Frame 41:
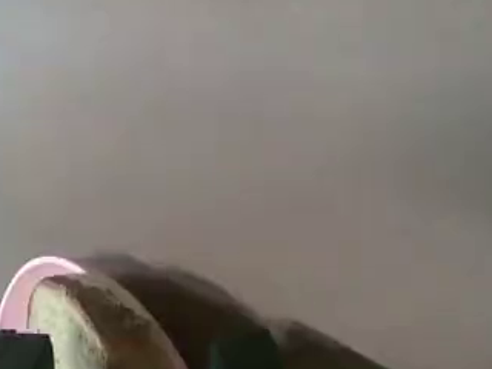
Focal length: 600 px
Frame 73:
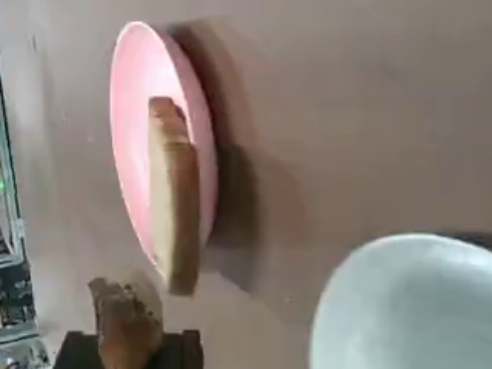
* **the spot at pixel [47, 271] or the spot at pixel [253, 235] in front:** The spot at pixel [253, 235]
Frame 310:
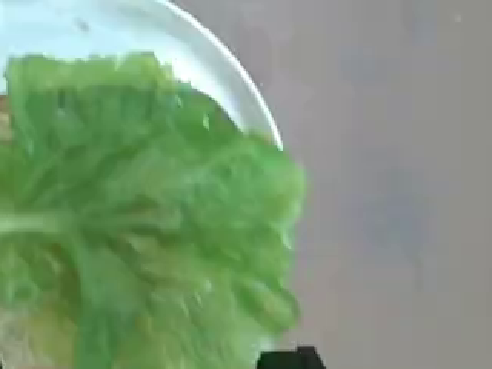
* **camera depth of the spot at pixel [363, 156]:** 246 millimetres
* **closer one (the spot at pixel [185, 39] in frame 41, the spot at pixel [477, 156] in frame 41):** The spot at pixel [477, 156] in frame 41
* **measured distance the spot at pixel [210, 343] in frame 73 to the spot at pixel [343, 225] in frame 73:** 235 millimetres
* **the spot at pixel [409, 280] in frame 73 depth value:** 243 millimetres
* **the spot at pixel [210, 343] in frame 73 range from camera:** 488 millimetres
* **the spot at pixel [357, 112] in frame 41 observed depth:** 156 millimetres
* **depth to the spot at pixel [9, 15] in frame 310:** 201 millimetres
